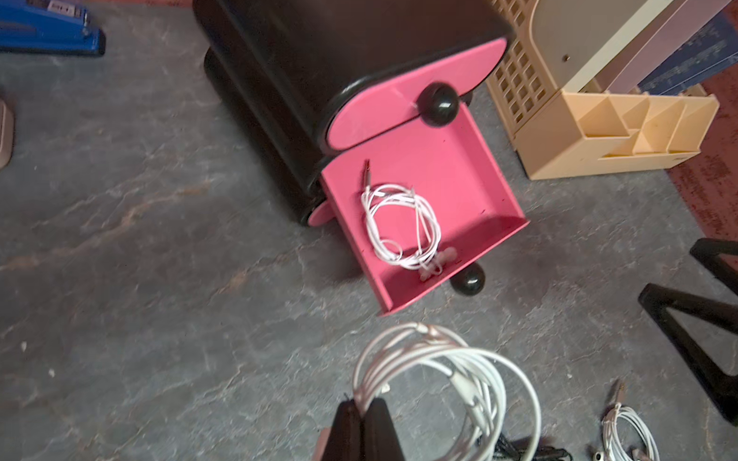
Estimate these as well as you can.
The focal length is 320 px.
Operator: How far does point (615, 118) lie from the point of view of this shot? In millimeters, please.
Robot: Close to 422 millimeters.
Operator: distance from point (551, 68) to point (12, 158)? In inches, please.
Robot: Close to 23.2 inches.
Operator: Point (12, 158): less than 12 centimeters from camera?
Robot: nope
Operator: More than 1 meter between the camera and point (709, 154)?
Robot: nope
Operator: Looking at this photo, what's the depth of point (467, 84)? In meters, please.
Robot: I'd say 0.280 meters.
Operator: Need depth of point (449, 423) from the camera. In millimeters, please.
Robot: The camera is 302 millimeters from point (449, 423).
